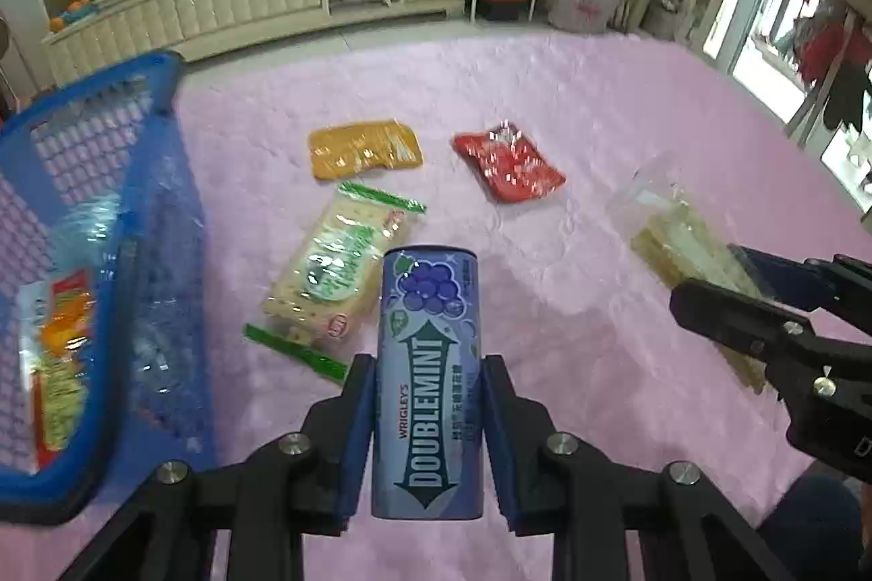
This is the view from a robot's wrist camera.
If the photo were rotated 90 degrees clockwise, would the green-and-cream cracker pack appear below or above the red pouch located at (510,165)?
Above
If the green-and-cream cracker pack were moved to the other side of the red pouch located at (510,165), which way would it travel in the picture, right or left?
Right
